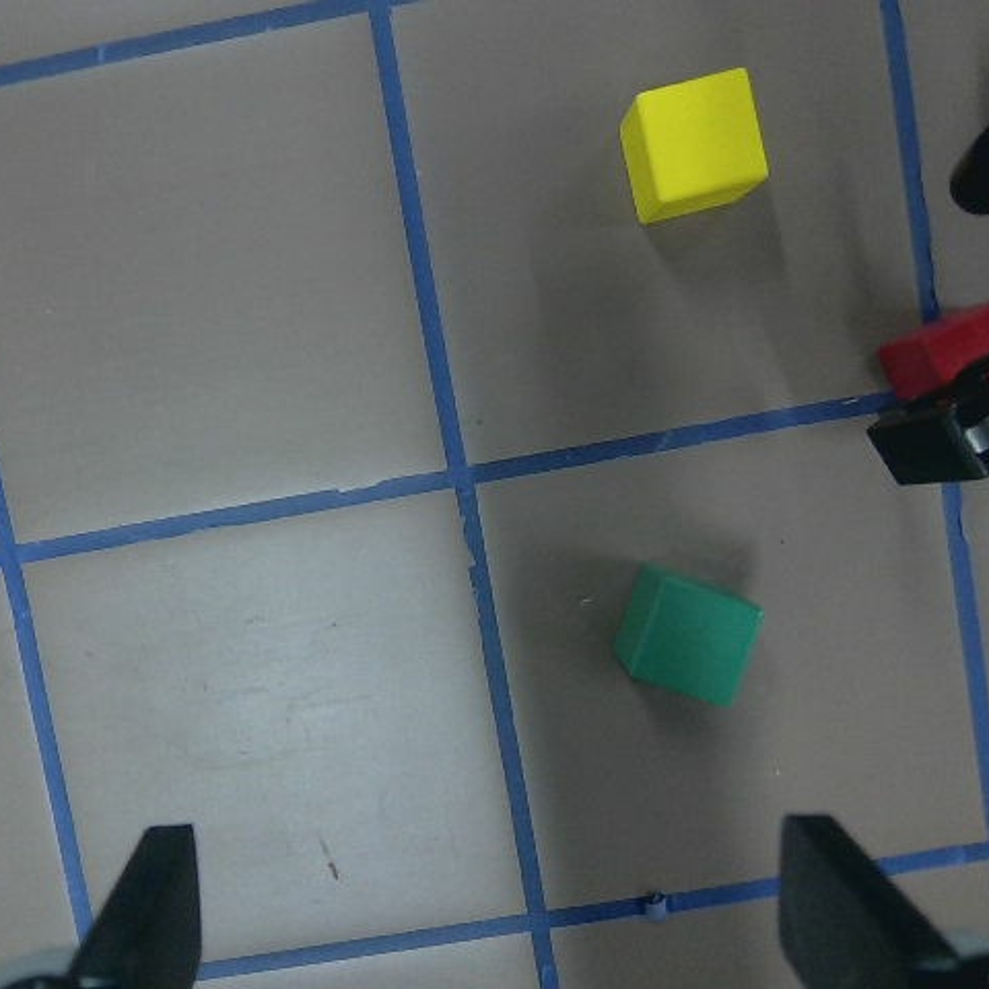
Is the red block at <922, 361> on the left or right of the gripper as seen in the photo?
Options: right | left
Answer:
right
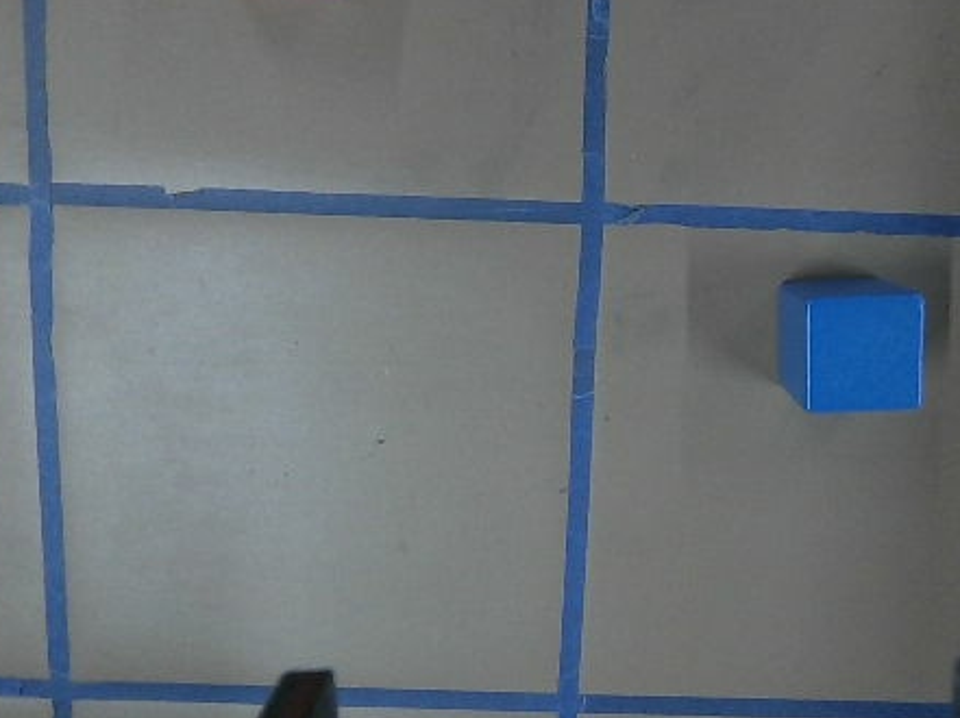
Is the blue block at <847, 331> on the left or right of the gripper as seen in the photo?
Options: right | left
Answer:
right
